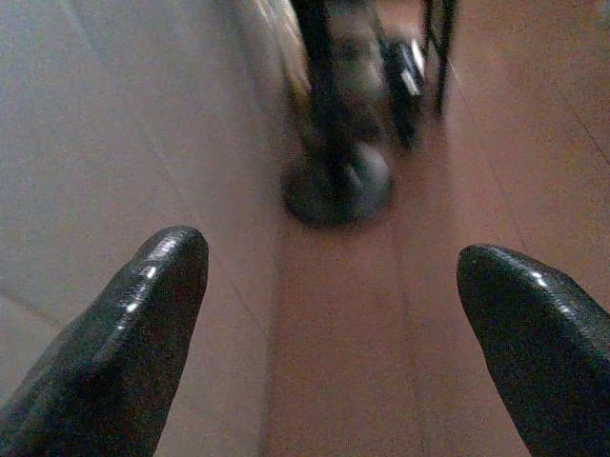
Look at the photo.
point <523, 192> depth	35 in.
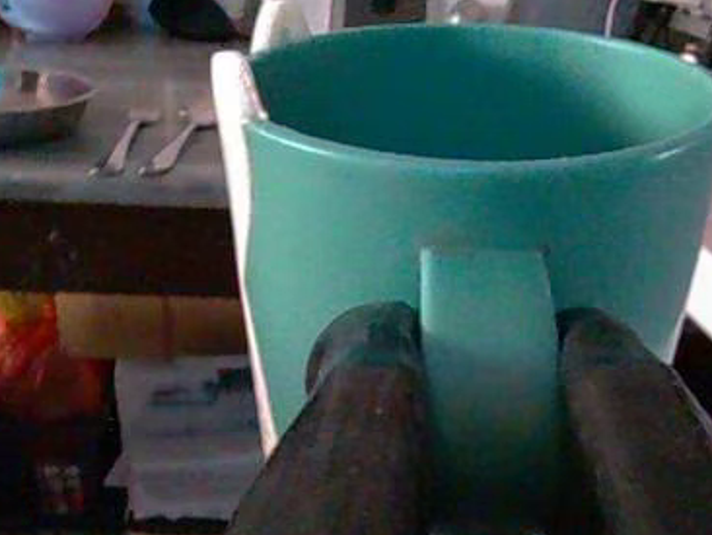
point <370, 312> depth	4 in.
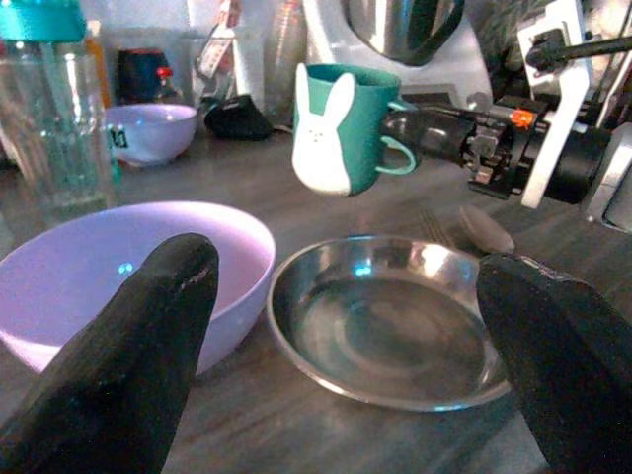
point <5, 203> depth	16 in.
